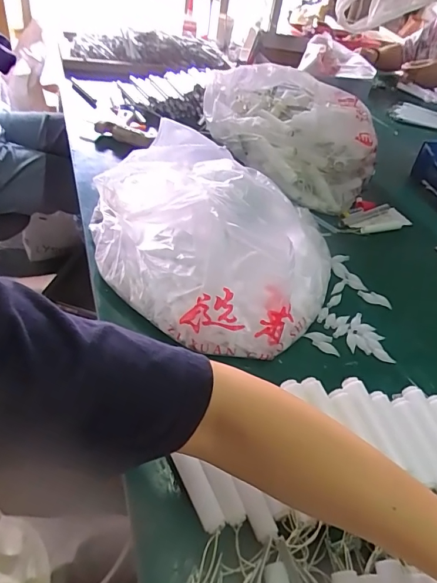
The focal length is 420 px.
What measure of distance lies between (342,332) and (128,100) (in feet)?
2.44

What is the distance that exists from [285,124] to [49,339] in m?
0.62

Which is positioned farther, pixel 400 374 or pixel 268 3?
pixel 268 3

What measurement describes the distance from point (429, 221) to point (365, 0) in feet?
1.27

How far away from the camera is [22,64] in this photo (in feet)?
5.17

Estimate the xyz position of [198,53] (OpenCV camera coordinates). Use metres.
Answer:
(-0.059, -0.689, 1.226)

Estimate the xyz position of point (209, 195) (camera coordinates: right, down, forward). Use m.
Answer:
(-0.009, -0.098, 0.434)

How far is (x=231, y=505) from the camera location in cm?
32.8

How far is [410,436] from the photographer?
387mm

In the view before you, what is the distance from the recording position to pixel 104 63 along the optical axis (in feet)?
3.42

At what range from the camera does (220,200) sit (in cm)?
43.8

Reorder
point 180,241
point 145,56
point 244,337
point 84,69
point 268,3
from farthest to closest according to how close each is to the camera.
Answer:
point 268,3 > point 145,56 > point 84,69 > point 180,241 > point 244,337

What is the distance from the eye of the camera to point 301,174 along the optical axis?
70.4cm

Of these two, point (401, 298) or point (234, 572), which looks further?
point (401, 298)

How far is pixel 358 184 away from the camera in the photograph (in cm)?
77.7

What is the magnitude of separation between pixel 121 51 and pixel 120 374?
1.18 m

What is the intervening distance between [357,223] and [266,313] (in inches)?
13.72

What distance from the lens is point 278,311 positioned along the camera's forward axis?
0.46 meters

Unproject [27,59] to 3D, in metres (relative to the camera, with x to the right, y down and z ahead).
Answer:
(-0.706, -0.856, 1.561)

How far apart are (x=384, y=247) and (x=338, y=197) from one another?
0.12 metres

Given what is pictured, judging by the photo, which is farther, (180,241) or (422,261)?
(422,261)

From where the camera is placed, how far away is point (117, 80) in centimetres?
100.5

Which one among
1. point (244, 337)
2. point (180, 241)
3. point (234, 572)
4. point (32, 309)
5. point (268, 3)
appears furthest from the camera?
point (268, 3)
